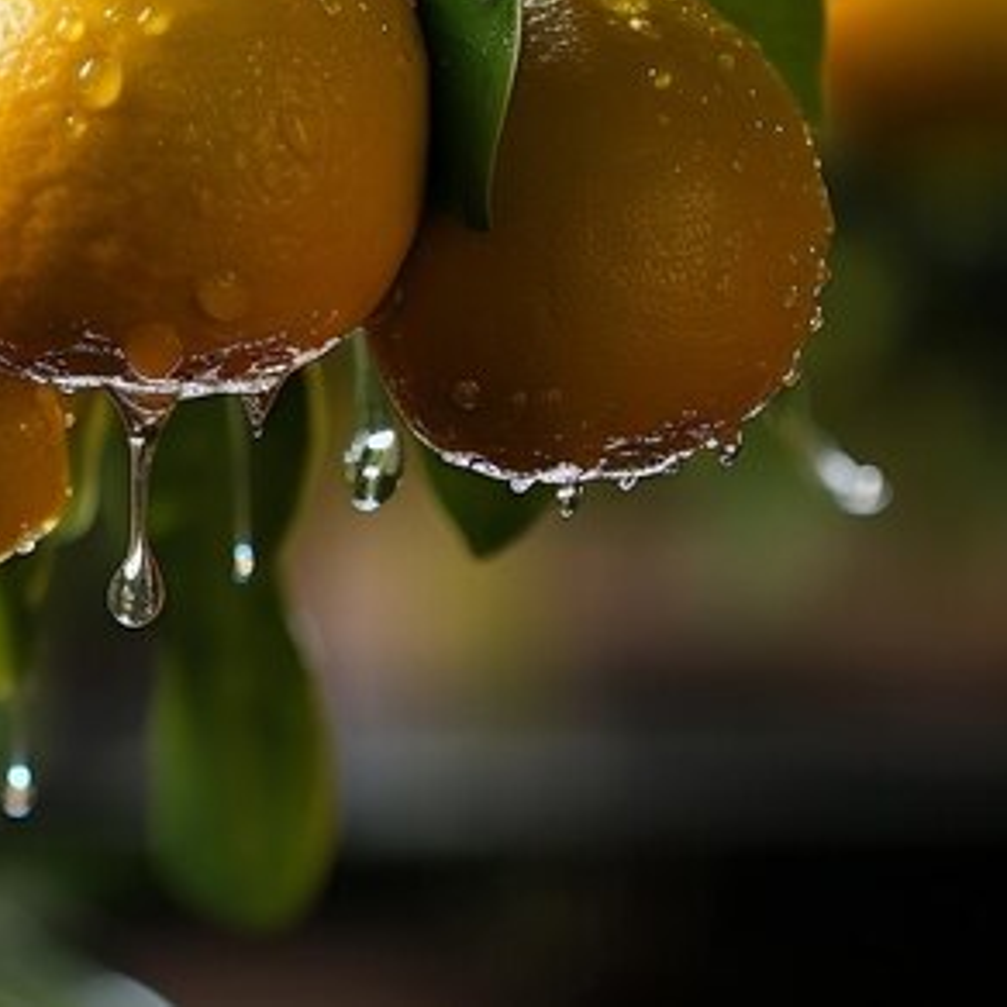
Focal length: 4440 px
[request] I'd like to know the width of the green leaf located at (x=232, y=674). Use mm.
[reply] 24
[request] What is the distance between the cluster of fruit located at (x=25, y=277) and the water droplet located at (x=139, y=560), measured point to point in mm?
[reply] 85
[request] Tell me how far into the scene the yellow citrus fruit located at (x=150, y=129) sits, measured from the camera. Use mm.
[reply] 463
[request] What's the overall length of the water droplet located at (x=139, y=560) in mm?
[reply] 29
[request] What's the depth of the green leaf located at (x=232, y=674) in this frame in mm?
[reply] 700
